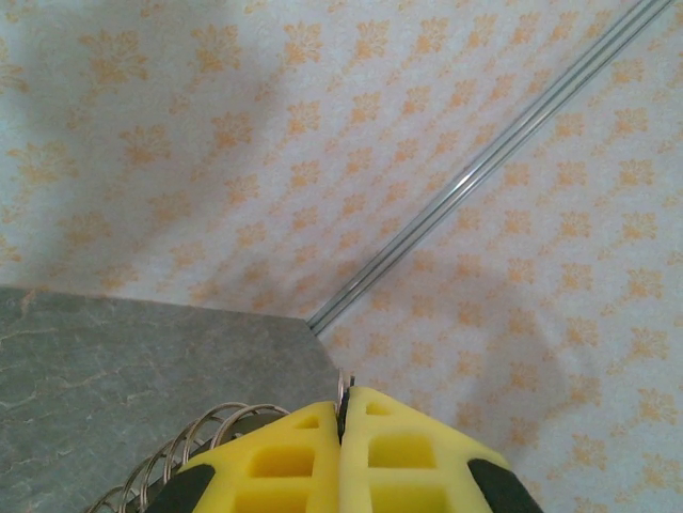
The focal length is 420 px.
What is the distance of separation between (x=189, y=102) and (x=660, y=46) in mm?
791

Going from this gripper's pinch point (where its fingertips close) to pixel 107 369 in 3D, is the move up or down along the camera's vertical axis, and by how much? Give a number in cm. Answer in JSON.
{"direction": "down", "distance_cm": 9.4}

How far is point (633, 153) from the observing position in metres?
0.71

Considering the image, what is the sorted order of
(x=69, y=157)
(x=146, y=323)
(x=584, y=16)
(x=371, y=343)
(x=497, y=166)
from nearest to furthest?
(x=69, y=157) → (x=146, y=323) → (x=584, y=16) → (x=497, y=166) → (x=371, y=343)

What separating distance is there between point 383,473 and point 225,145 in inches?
19.07

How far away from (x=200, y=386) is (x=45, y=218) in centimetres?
27.8

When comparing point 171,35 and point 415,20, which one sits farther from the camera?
point 415,20

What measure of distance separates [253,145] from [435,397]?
57.9 centimetres

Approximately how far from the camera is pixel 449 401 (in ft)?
2.60

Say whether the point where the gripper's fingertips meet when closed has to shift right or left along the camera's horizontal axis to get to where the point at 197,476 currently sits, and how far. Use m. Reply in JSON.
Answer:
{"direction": "left", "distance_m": 0.021}

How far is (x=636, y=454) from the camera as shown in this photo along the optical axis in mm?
633

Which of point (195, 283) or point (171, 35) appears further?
point (195, 283)

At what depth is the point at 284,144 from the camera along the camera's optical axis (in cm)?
54.2

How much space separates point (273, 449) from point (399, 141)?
2.093ft

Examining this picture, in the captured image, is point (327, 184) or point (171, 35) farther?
point (327, 184)

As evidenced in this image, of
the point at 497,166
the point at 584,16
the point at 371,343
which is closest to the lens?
the point at 584,16

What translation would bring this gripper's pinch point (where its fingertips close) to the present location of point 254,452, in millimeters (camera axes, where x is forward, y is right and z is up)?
(-23, -15, 2)

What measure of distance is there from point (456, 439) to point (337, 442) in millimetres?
20

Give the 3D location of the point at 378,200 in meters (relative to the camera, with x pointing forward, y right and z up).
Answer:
(0.752, 0.075, 0.102)

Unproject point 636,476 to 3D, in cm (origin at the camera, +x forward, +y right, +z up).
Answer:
(62.8, 45.3, -32.9)

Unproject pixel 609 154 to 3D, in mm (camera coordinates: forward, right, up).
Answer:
(727, 479, 180)

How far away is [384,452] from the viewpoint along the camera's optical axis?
0.07m

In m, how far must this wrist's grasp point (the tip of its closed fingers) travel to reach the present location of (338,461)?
0.03

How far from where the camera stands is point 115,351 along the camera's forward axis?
19.93 inches

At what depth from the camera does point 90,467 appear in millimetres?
389

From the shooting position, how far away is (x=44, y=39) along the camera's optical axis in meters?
0.33

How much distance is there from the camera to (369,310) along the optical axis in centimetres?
91.6
